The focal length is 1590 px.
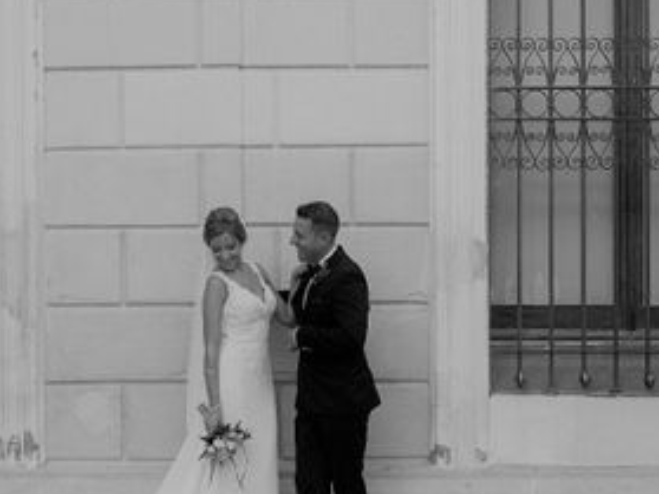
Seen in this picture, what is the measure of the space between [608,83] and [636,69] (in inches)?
6.7

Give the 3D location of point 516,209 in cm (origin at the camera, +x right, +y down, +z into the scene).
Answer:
(101, -20, 867)

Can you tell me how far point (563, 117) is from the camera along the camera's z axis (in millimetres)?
8592

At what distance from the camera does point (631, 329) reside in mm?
8652

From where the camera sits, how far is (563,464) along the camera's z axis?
839 centimetres

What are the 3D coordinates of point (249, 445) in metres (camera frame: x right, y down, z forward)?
(-0.39, 0.97, 7.78)

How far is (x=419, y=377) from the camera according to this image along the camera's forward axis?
833cm

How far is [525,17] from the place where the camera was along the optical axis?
8.73 metres

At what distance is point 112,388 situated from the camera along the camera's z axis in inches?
328

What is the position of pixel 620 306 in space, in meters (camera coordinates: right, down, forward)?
(1.57, 0.32, 8.67)

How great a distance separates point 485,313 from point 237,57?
1864 mm

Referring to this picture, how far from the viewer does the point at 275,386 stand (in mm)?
8252

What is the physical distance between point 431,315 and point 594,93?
4.95 feet

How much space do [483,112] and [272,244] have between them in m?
1.30

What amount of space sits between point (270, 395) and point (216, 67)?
5.75 feet

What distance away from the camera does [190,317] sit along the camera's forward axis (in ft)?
27.3

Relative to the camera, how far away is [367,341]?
8.33 m
